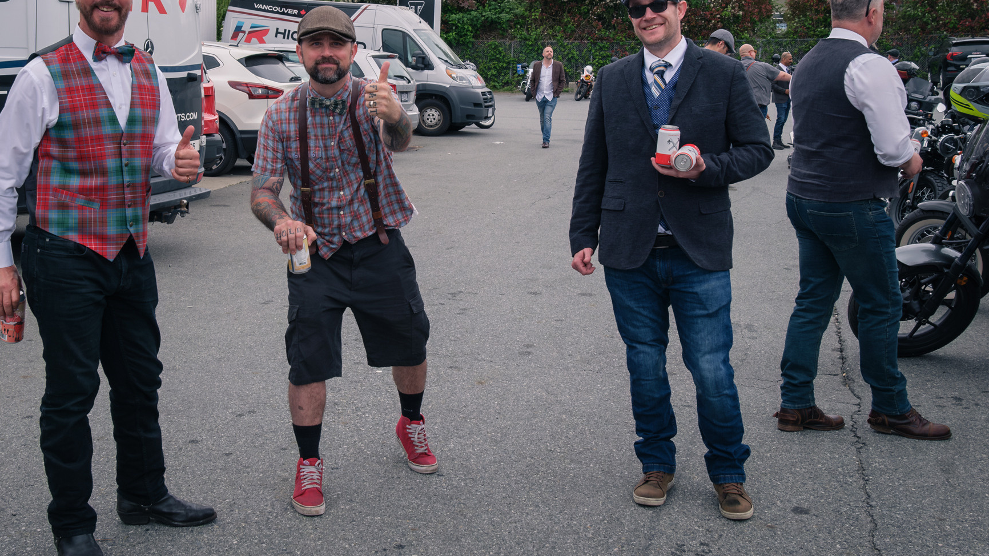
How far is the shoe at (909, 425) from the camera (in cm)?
427.0
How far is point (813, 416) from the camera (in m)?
4.21
